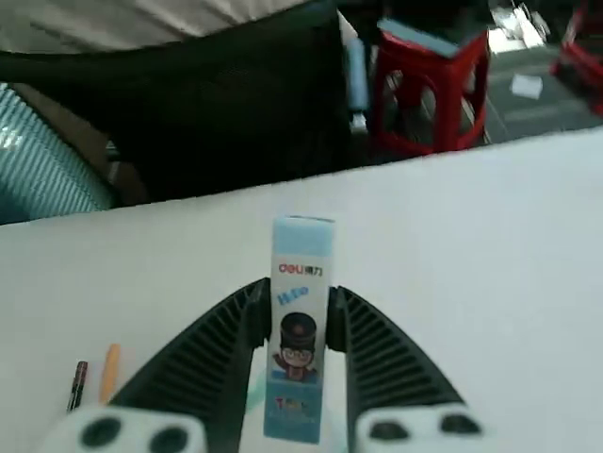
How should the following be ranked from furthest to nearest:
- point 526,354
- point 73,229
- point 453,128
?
1. point 453,128
2. point 73,229
3. point 526,354

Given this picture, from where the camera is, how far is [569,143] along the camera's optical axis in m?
0.55

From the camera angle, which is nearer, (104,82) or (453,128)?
(104,82)

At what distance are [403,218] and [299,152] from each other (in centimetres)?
31.2

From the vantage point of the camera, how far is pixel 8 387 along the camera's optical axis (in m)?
0.43

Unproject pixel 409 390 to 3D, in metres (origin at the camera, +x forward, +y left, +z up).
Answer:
(0.089, -0.021, -0.034)

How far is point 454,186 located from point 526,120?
135.3cm

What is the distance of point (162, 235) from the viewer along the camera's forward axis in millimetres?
537

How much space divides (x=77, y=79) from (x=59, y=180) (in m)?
0.81

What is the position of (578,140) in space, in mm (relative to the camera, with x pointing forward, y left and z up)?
(549, -344, 111)

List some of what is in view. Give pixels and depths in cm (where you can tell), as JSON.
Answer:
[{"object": "dark chair", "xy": [218, 103], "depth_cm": 58.0}, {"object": "red stool", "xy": [430, 84]}]

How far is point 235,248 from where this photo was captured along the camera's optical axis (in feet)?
1.68

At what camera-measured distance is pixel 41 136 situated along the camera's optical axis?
1.15 metres

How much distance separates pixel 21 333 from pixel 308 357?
0.47m

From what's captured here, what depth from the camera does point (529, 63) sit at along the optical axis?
1.84 meters

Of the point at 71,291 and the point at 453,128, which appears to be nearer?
the point at 71,291

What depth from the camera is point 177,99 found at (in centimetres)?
56.0

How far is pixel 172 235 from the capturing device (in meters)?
0.53
